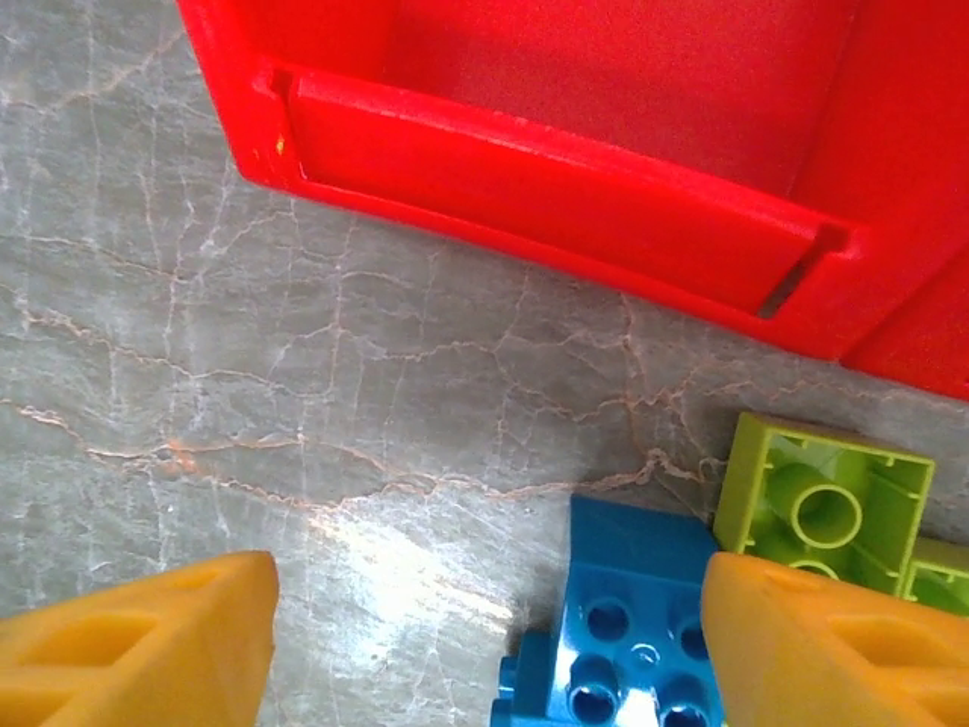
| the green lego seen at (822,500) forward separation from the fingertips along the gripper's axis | 0.029 m |
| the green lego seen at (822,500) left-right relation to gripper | right |
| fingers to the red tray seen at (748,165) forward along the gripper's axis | 0.067 m |
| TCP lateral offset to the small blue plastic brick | right by 0.024 m |
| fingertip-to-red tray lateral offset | right by 0.057 m |
